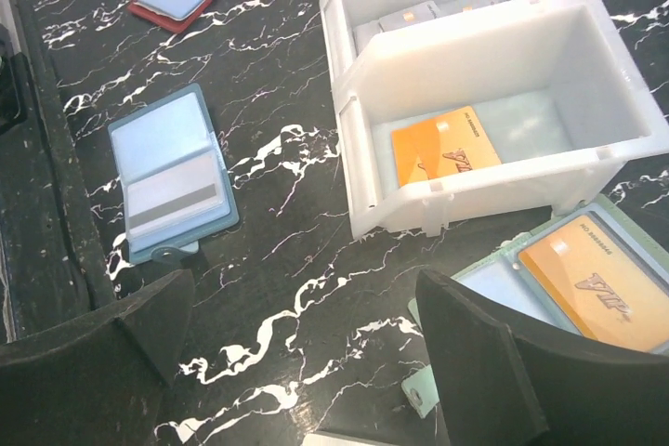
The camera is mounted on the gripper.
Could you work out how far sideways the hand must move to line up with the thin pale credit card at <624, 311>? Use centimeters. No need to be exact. right 20
